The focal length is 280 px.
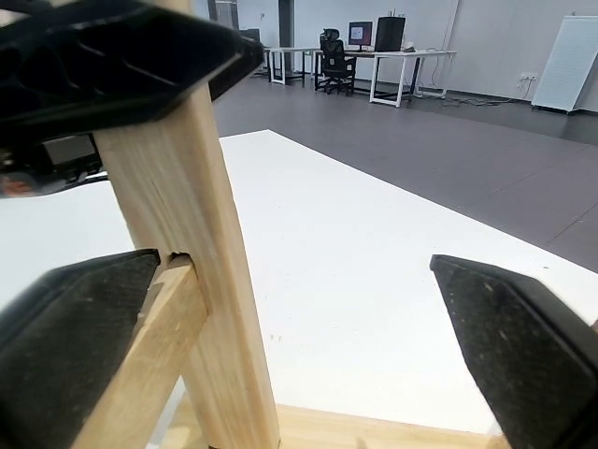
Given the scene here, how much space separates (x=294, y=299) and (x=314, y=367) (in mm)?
68

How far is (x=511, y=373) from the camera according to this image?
6.3 cm

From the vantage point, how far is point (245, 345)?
116mm

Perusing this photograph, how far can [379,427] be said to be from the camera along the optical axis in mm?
172

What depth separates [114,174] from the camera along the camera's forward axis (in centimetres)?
8.9

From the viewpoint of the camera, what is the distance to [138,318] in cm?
8.1

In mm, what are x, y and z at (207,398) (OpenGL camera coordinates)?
(-43, -75, -135)

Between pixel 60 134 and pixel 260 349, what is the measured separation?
0.107 meters

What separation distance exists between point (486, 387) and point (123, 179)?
11.9cm

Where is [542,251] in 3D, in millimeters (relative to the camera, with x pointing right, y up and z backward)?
(269, -11, -311)

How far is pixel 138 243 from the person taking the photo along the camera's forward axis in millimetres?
102

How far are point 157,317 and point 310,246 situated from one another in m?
0.250

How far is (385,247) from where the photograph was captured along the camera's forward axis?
12.72 inches

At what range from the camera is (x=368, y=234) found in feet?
1.129

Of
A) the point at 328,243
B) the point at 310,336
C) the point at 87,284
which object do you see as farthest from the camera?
the point at 328,243

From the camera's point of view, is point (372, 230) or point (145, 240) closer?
point (145, 240)

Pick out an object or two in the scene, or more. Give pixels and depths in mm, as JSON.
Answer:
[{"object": "crossbar", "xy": [159, 354], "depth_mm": 86}]
